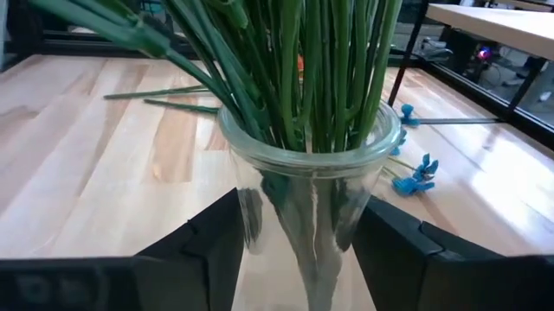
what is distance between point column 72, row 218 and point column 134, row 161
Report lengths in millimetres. I'd say 73 mm.
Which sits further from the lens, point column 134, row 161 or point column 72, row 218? It's point column 134, row 161.
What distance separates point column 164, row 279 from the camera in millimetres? It's about 41 mm away.
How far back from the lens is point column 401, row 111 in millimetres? Looks like 405 mm.
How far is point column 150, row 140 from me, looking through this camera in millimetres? Roughly 295 mm.
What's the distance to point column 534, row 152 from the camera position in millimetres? It's roughly 347 mm from the lens.
